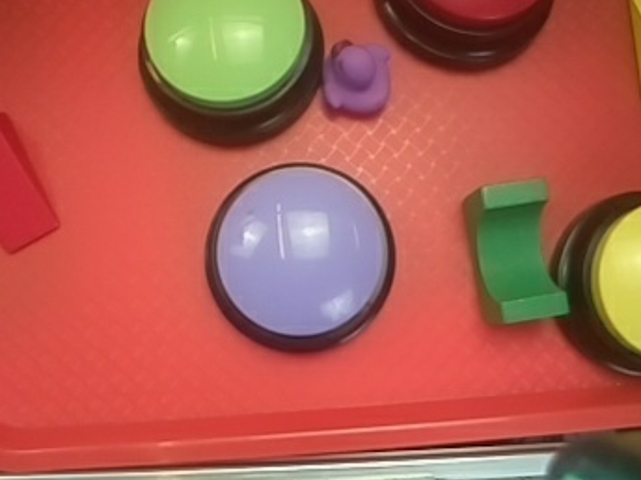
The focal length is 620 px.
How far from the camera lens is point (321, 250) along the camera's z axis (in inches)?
10.93

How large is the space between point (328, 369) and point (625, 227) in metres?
0.151

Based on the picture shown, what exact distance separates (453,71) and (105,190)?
7.40 inches

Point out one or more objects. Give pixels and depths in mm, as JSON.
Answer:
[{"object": "red wedge", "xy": [0, 181], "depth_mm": 304}]

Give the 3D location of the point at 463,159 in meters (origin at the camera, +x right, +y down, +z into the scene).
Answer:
(0.072, -0.041, 0.319)

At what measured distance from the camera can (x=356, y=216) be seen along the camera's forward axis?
282 mm

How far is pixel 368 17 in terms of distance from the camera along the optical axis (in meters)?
0.331

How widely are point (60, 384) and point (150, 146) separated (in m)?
0.128

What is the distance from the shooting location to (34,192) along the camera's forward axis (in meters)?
0.304

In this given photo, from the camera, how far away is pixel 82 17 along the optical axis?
0.329 m

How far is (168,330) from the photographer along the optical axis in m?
0.301

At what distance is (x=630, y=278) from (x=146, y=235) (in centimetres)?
22.9

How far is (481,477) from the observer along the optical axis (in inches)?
11.23

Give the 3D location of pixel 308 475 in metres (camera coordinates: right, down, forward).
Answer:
(-0.006, 0.114, 0.288)

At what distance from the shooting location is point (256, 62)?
0.287 m
